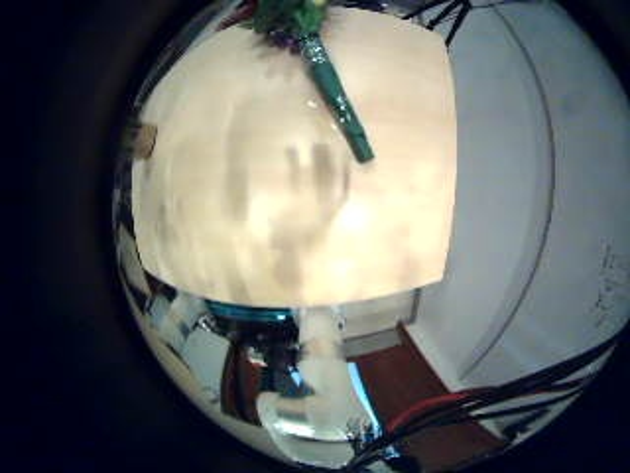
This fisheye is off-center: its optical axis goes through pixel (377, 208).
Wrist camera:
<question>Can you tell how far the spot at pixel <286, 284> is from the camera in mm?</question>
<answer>Its depth is about 252 millimetres.</answer>
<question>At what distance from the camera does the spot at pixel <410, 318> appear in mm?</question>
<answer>Somewhere near 1339 millimetres.</answer>
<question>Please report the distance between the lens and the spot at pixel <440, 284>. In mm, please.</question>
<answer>It's roughly 1017 millimetres from the lens.</answer>
